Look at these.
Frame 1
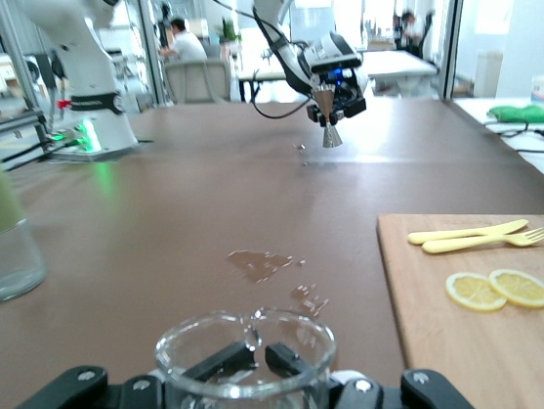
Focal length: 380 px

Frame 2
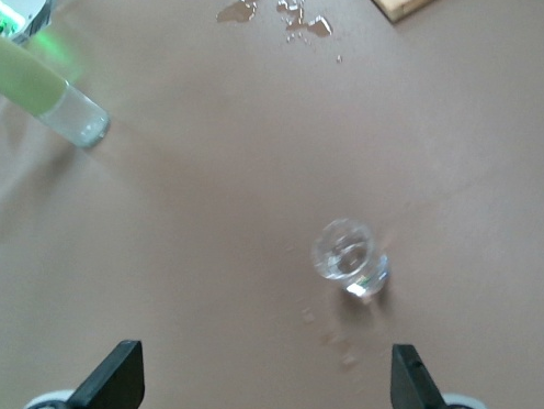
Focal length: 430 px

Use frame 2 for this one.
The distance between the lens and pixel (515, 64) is 39 cm.
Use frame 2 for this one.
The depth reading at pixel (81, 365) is 48 cm.
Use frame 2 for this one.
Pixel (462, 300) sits 32 cm from the camera.
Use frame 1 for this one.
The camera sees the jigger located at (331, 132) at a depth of 81 cm.
